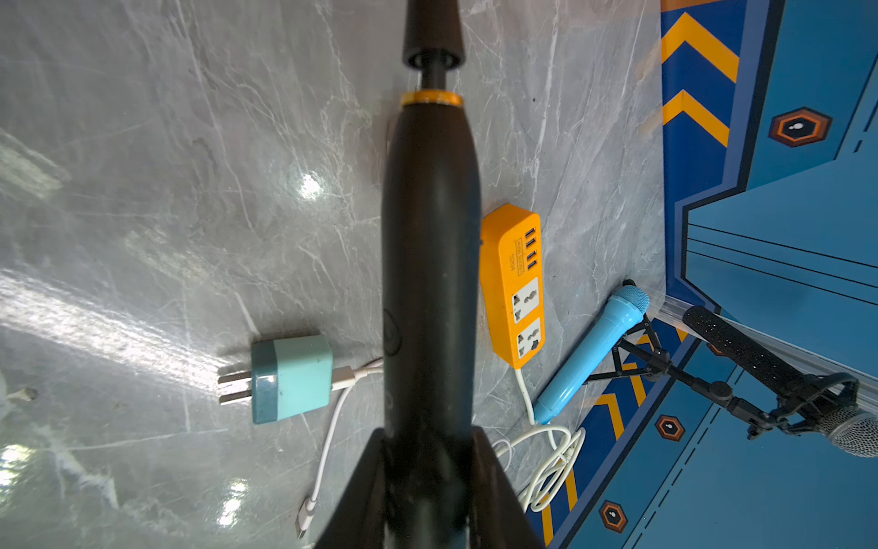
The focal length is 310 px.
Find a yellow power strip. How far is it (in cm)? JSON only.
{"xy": [510, 271], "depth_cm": 25.9}
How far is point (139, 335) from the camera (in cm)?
15.5
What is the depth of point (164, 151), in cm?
13.6
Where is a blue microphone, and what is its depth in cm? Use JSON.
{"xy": [626, 307], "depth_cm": 44.4}
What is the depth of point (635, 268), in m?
0.500
